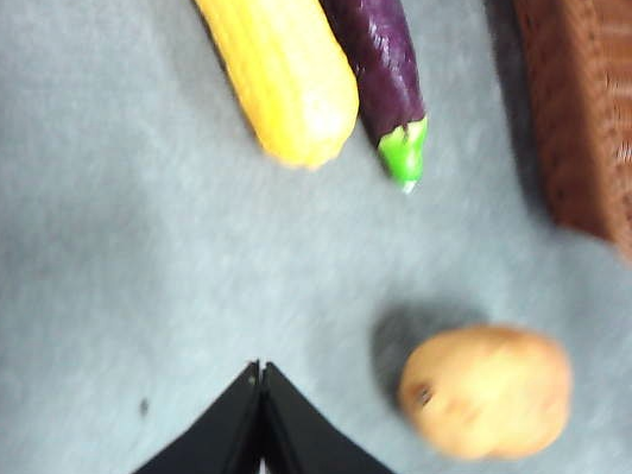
What's the distance from my viewpoint to the eggplant near (377, 57) (cm)?

Roughly 24.3 cm.

How broad is the potato near (486, 390) (cm)?

The potato near (486, 390): about 5.7 cm.

What is the distance between the camera and the basket near (579, 105) (cm)?

Roughly 30.7 cm from the viewpoint.

What does the potato near (486, 390) measure lengthwise (cm)?

I'd guess 8.0 cm.

